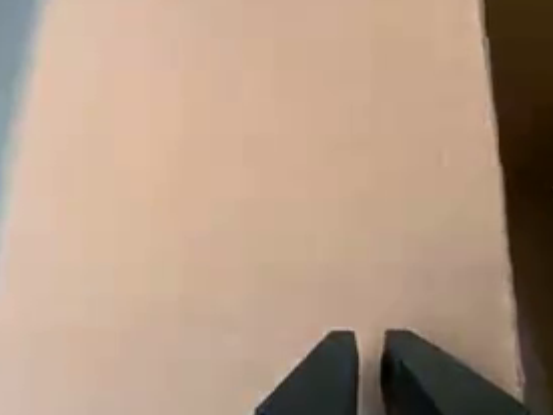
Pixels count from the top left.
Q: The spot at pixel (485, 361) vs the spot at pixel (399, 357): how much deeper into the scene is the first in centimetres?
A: Around 2.1 centimetres
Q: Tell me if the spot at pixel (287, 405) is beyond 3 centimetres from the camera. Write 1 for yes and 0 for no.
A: 1
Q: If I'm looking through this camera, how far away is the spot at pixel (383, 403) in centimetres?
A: Around 11.1 centimetres
